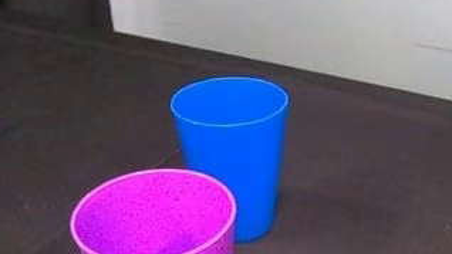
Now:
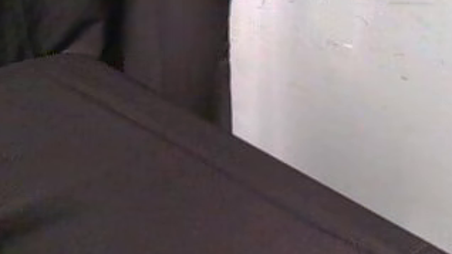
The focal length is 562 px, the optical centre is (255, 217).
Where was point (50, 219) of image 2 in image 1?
out of view
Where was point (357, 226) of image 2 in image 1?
[240, 66]
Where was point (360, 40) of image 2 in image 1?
out of view
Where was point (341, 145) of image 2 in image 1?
hidden
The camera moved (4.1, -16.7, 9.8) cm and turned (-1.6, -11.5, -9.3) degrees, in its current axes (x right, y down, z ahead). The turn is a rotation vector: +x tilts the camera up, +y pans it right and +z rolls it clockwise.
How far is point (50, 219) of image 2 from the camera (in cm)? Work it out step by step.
Same point in image 1: out of view, so can't triangulate
Depth ≈ 46.6 cm
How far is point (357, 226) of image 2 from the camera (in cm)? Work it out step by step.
Same point in image 1: (240, 66)
Lens distortion: small
With the camera's turn undone = (240, 66) rotated by (1.6, 11.5, 9.3) degrees = (380, 55)
Shift in y = 55 − 226 = -171 px
Pixels from centre = 55 − 217 = -162 px
Depth = (focal length × move down − pixels from centre × move ahead) ÷ shift = (562 × (-16.7) − (-162) × 9.8) ÷ (-171) = (-9385.4 − (-1587.6)) ÷ (-171) = -7797.8 ÷ (-171) = 45.6 cm
